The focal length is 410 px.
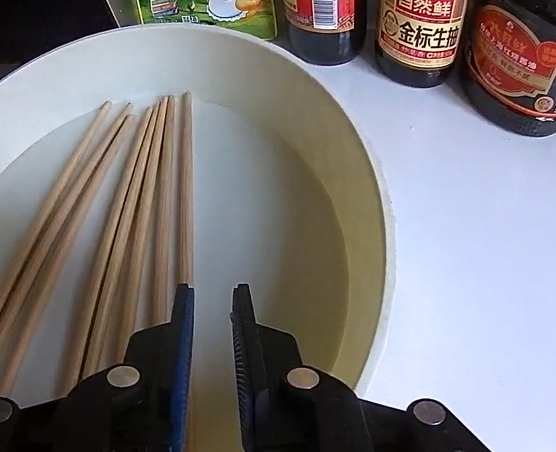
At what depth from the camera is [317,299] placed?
19.4cm

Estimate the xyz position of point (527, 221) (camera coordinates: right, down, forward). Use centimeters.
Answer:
(16.4, -0.1, 22.9)

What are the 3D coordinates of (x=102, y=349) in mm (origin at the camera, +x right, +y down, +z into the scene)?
(-87, 64, 185)

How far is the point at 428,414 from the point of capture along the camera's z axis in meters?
0.07

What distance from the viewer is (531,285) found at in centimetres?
21.0

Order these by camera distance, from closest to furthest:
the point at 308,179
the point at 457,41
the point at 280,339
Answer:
the point at 280,339, the point at 308,179, the point at 457,41

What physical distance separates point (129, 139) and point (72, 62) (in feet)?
0.23

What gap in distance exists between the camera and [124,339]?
18.4 cm

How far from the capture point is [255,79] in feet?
0.72

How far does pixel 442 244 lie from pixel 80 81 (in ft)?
0.85

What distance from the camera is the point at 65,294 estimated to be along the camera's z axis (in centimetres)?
20.2

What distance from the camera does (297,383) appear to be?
7.7cm

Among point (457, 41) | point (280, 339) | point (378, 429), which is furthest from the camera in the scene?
point (457, 41)

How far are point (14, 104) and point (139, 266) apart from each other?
15.5 cm

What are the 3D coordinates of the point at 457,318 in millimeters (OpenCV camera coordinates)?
(101, 51, 207)

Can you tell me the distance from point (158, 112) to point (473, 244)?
218 millimetres

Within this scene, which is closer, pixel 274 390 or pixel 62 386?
pixel 274 390

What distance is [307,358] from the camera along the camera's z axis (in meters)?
0.18

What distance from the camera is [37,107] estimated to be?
0.795 ft

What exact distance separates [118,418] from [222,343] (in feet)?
0.40

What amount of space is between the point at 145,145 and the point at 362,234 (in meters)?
0.14

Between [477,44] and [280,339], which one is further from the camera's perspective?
[477,44]

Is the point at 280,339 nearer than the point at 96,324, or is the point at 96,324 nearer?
the point at 280,339
